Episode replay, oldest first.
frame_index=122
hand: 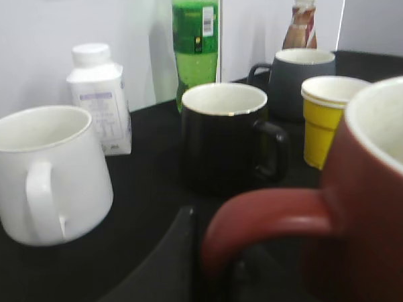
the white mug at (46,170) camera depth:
22.1 centimetres
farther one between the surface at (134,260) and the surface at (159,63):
the surface at (159,63)
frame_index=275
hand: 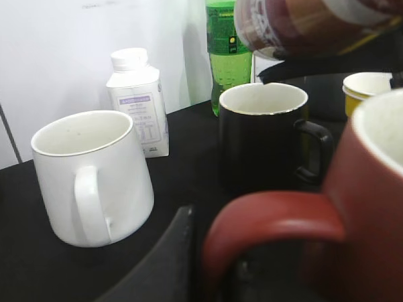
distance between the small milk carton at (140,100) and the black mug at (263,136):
14.5 centimetres
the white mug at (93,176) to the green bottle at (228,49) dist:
27.2 centimetres
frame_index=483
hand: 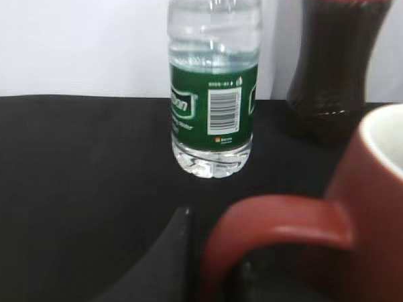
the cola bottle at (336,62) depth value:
23.4 centimetres
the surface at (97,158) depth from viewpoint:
24.3 centimetres
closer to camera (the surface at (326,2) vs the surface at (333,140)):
the surface at (326,2)
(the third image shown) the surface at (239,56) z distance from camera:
18.7 centimetres
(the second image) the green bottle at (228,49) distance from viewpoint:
42.4 centimetres
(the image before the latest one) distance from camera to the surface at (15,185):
35.6 centimetres
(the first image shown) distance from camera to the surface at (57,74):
41.2 centimetres
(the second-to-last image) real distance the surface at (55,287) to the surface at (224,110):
18.9 centimetres
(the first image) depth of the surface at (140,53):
47.3 centimetres
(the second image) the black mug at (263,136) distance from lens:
27.8 centimetres
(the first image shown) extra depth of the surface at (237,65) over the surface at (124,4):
17.1 centimetres
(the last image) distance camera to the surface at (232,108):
20.0 centimetres
